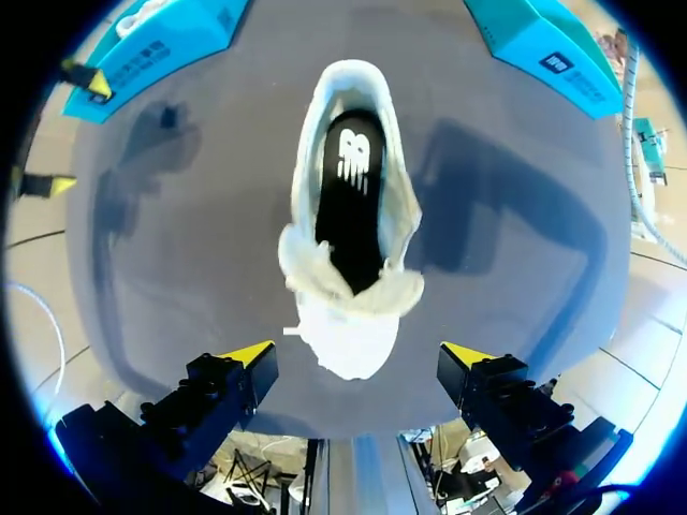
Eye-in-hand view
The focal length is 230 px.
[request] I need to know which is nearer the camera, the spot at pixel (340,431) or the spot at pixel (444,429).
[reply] spot at pixel (340,431)
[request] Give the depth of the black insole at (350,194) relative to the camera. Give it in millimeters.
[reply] 196
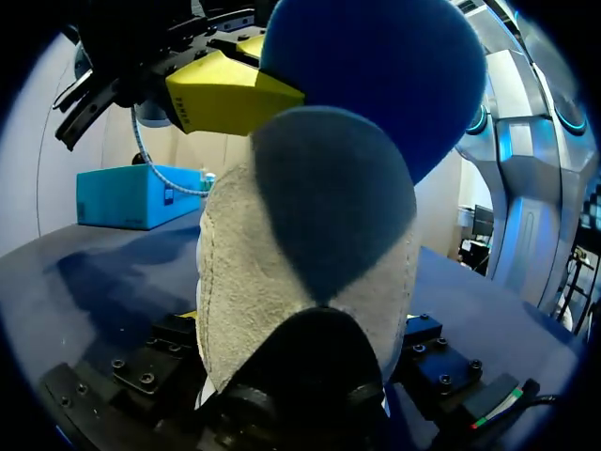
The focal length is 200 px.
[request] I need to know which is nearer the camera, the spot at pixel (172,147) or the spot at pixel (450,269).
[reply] spot at pixel (450,269)
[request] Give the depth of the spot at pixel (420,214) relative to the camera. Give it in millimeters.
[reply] 2168
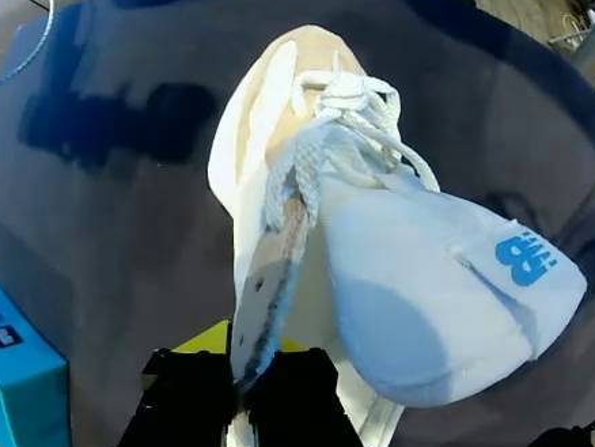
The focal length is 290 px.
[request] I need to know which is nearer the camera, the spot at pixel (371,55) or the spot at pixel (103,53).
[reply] spot at pixel (371,55)
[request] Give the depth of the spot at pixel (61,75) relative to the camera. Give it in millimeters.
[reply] 322
